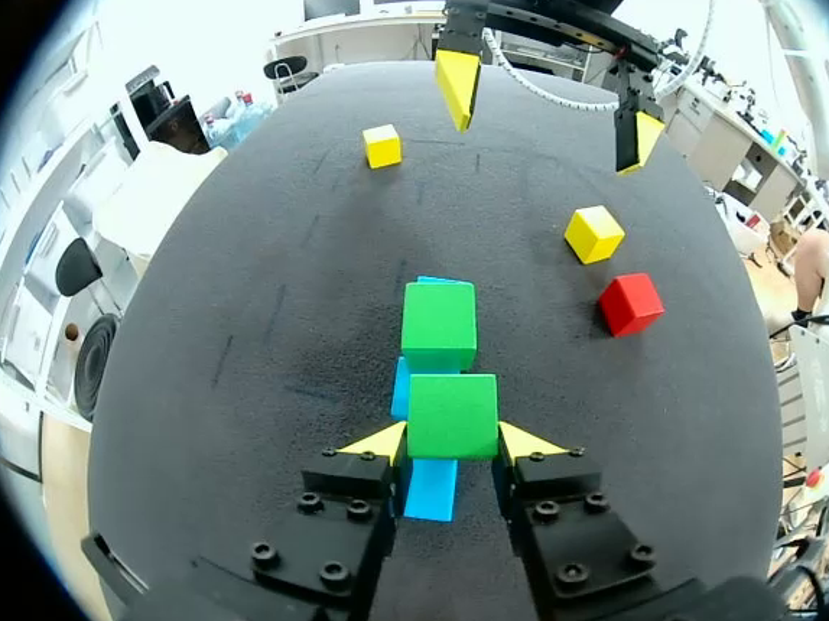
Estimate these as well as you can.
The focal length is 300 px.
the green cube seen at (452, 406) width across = 31 mm
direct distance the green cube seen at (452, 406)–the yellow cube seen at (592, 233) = 163 mm
